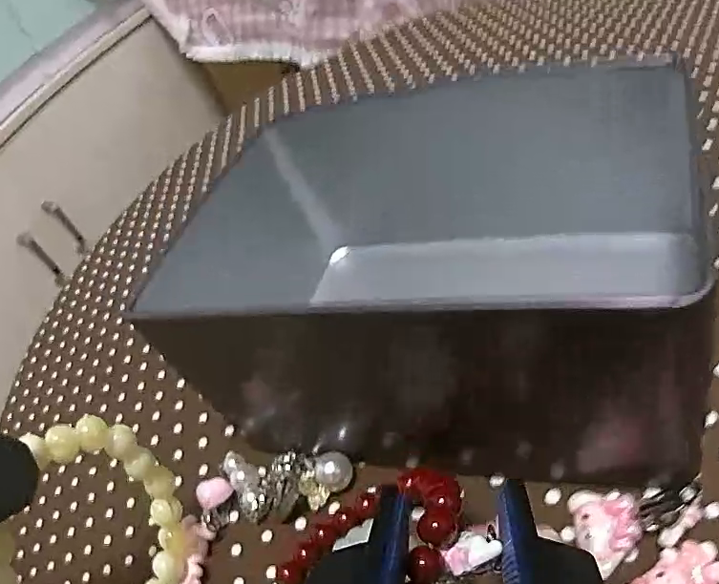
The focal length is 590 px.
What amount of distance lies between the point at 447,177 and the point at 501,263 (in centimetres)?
3.6

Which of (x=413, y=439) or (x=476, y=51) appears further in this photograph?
(x=476, y=51)

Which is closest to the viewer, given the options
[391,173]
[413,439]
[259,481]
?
[413,439]

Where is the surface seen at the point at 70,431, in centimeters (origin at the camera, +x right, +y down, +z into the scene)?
(-7.6, 3.4, 13.8)

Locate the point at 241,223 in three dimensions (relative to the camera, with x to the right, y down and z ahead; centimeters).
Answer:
(-4.1, -2.4, 19.9)

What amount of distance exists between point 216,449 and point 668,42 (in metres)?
0.316

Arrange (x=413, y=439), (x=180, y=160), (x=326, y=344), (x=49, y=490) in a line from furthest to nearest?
(x=180, y=160), (x=49, y=490), (x=413, y=439), (x=326, y=344)

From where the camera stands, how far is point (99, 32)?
3.346 ft

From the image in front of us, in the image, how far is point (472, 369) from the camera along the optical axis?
11.9 centimetres

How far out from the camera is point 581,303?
9.5 centimetres

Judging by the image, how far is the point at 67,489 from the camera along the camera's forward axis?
22.8 centimetres

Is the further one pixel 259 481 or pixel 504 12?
pixel 504 12

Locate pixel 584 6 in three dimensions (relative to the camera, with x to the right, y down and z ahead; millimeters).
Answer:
(149, -208, 361)

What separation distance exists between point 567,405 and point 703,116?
0.188m

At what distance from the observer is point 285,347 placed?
0.450 ft

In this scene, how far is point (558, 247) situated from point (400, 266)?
0.197 feet

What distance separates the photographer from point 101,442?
144 millimetres

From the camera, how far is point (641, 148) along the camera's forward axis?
6.45 inches

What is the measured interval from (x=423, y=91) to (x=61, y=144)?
0.870m

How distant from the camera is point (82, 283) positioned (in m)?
0.358

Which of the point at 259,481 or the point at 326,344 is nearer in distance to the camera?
the point at 326,344

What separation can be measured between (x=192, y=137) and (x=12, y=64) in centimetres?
40.1

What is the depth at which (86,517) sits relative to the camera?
0.209m
